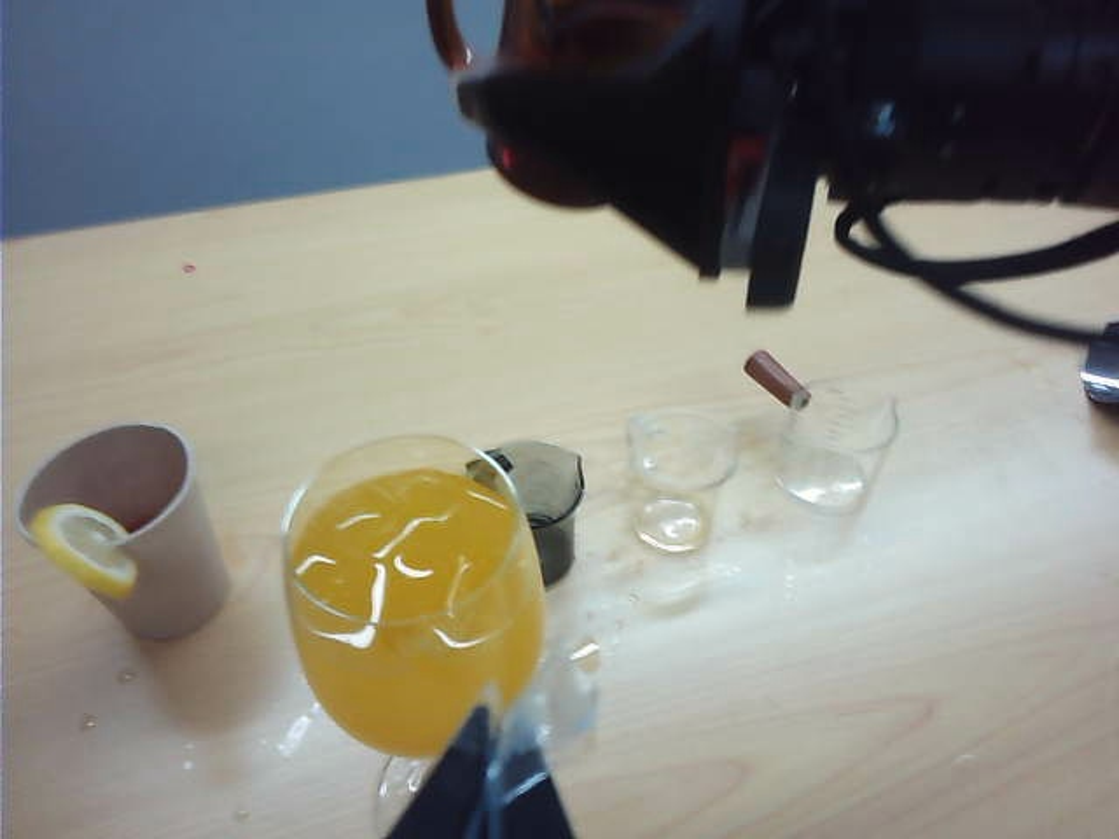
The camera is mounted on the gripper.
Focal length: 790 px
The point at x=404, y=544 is 19 cm above the table.
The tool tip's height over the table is 28 cm.
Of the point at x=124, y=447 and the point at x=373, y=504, the point at x=373, y=504 is higher.
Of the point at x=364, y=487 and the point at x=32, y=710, the point at x=32, y=710 is lower.
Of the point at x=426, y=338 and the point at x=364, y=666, the point at x=364, y=666 is higher.
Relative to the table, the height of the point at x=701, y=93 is 30 cm.
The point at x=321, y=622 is 18 cm above the table.
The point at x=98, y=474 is 7 cm above the table.
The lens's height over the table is 38 cm.
